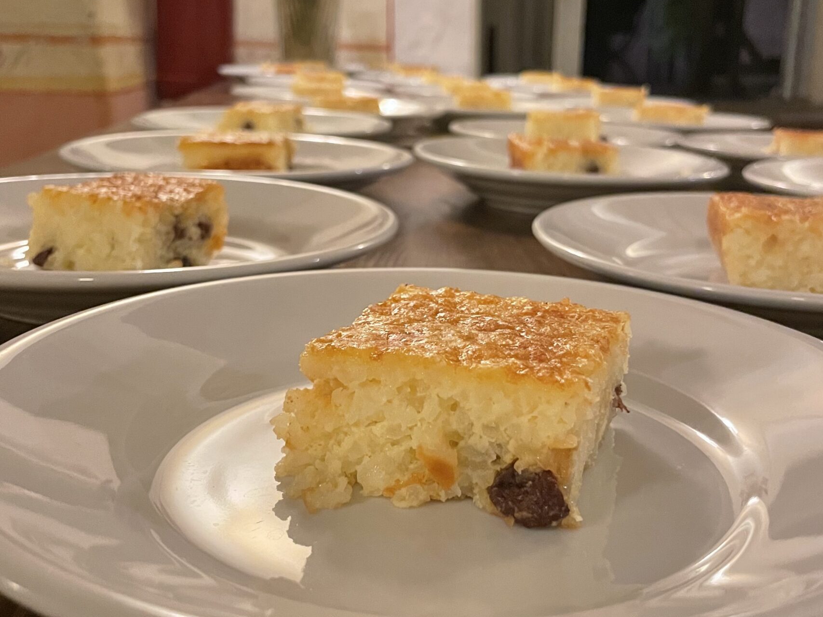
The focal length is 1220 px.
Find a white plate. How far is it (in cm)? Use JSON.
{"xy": [303, 160], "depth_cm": 75.4}
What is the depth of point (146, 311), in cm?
42.1
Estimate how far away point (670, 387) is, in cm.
42.9
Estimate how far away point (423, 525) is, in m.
0.374
